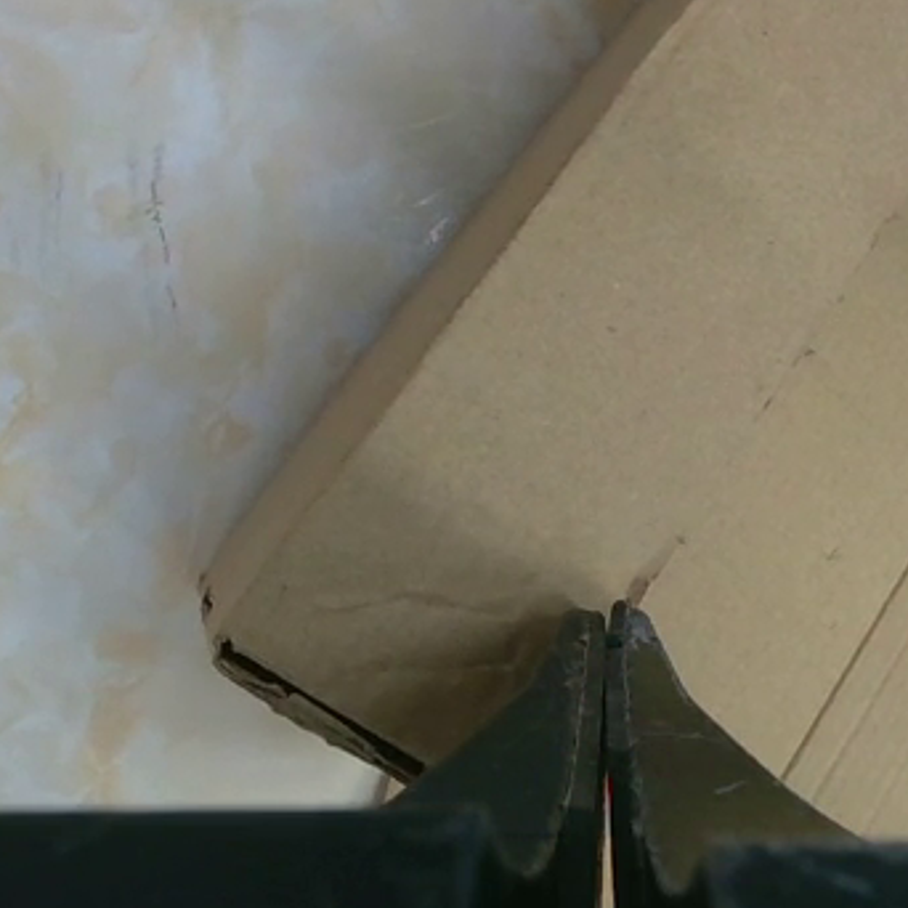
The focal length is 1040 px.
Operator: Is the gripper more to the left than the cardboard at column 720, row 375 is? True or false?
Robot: True
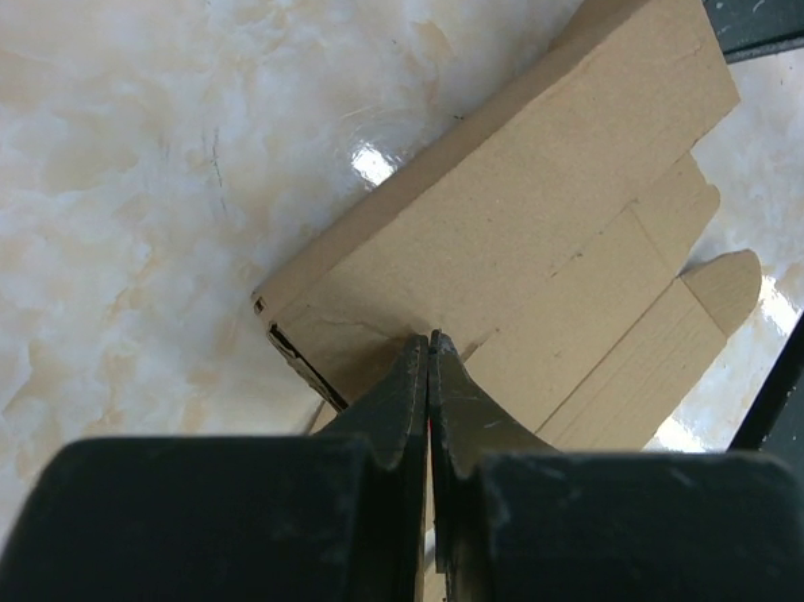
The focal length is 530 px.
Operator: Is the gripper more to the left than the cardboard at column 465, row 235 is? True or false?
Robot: True
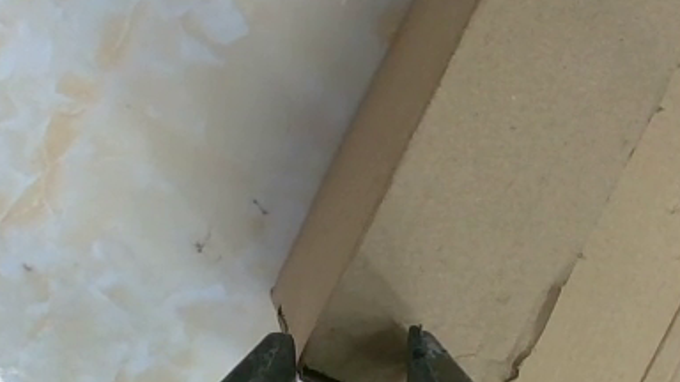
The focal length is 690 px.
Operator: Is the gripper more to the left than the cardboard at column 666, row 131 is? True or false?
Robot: True
